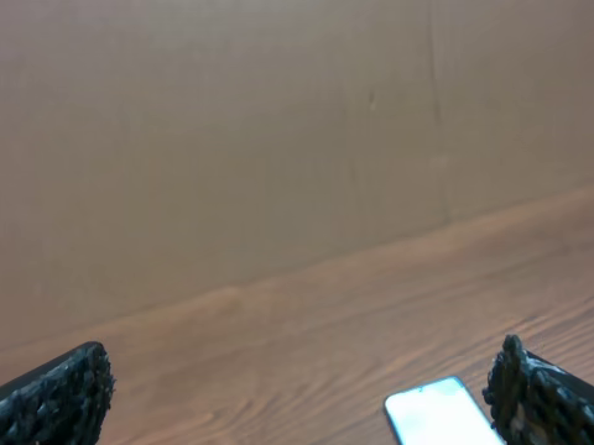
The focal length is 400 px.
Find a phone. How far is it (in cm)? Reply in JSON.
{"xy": [437, 418], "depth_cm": 35.2}
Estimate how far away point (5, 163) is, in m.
0.551
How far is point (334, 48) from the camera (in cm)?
56.4
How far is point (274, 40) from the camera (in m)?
0.548
